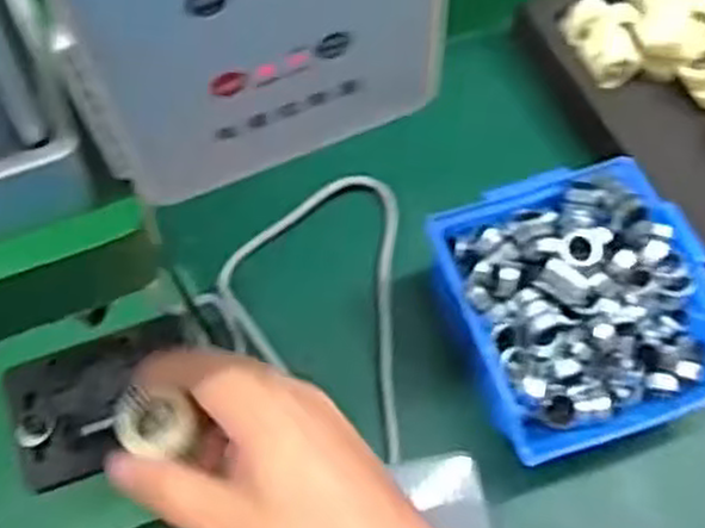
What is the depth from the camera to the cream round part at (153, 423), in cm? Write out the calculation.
Opposite edges: (113, 423), (204, 423)
Actual size across the view ≈ 3.8 cm
Size in pixels = 204 − 113 = 91 px
Focal length ≈ 920 px
Depth = focal length × actual size / size in pixels = 920 × 3.8 / 91 = 38.4 cm
